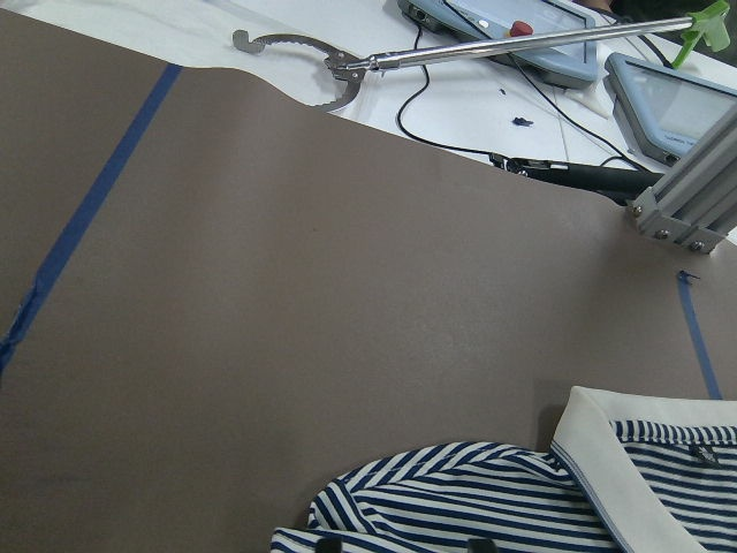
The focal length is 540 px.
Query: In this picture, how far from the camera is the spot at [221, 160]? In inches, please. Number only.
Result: 13.3
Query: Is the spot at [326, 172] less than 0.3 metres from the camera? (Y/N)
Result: N
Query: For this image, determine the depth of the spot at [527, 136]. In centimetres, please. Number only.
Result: 66.3
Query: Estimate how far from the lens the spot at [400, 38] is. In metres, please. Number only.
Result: 0.702
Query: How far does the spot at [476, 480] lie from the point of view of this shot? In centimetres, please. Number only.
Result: 26.3
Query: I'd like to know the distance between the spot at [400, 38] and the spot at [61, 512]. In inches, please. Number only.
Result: 26.0
